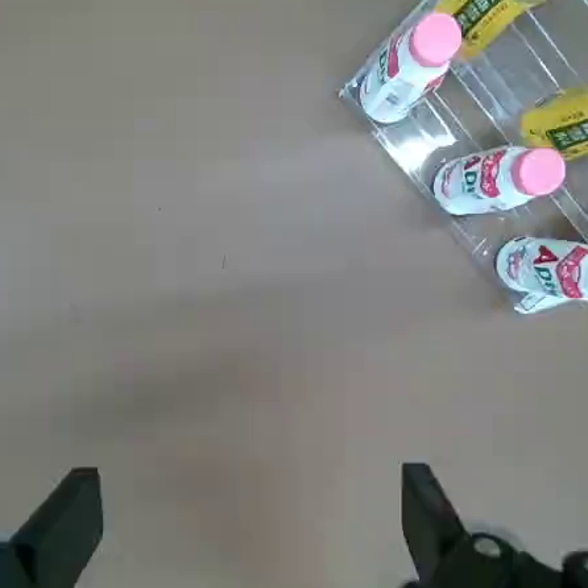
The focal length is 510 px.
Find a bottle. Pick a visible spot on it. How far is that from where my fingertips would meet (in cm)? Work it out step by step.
Where the fingertips would meet: at (255, 468), depth ~ 15.6 cm
Bottle: at (411, 63), depth ~ 42.7 cm
Forward = object depth - fingertip depth = 42.7 - 15.6 = 27.1 cm
Right of the fingertips ~ 11.6 cm
Down from the fingertips ~ -24.4 cm
Total distance = sqrt(forward**2 + right**2 + down**2) = sqrt(27.1**2 + 11.6**2 + (-24.4)**2) = 38.3 cm
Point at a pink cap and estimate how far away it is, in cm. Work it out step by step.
Pixel: (435, 40)
Edge pixels: (418, 22), (452, 56)
Span in the image = sqrt((452 - 418)**2 + (56 - 22)**2) = 48 px
Physical span ~ 3.9 cm
Distance from the camera = focal length * physical span / span in the image = 510 * 3.9 / 48 = 41.4 cm
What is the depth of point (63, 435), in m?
0.645
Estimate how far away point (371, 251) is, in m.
0.623
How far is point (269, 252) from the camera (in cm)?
62.1
